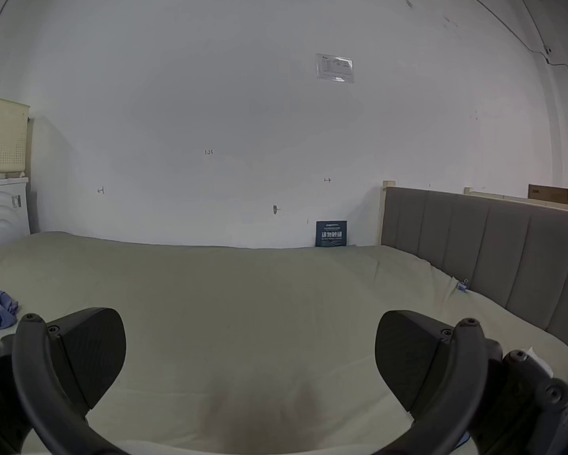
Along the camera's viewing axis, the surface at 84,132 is 86 centimetres out.
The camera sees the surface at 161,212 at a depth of 104 centimetres.
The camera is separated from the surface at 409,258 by 85 centimetres.
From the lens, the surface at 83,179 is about 92 centimetres away.
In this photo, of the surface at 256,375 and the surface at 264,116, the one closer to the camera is the surface at 256,375.
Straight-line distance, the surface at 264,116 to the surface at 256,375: 107 centimetres.
